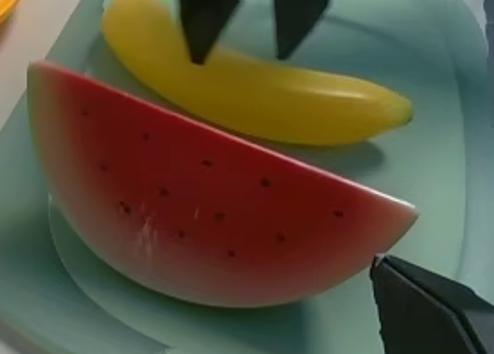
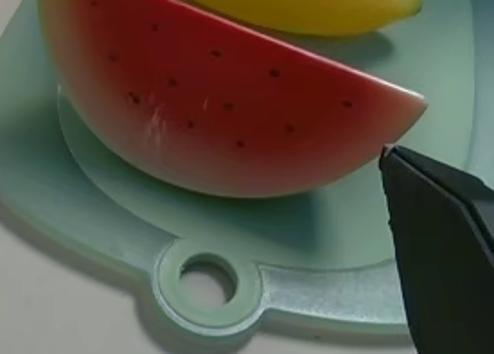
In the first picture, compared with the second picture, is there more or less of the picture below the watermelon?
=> less
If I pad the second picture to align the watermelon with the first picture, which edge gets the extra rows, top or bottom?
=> top
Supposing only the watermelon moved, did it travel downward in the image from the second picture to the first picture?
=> yes
